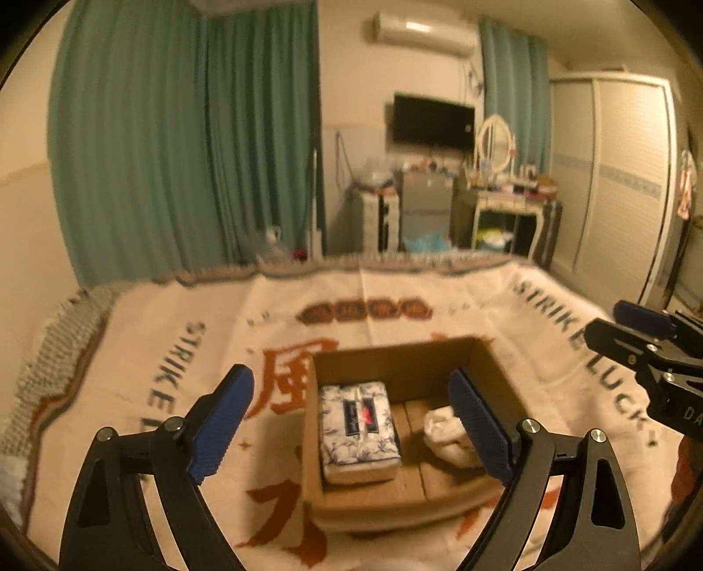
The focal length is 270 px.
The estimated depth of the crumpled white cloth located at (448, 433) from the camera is 26.7 centimetres.
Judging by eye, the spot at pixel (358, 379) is 33.1 centimetres from the camera.
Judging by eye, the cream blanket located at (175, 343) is 43.1 centimetres from the camera.
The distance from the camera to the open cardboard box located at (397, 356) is 32.2 centimetres.
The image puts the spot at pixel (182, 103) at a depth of 121.0 centimetres.
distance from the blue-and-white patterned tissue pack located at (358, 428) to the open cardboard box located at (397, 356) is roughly 10.1 centimetres
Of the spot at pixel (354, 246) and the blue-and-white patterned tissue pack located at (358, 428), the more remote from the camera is the spot at pixel (354, 246).
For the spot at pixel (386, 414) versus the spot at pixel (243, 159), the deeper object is the spot at pixel (243, 159).
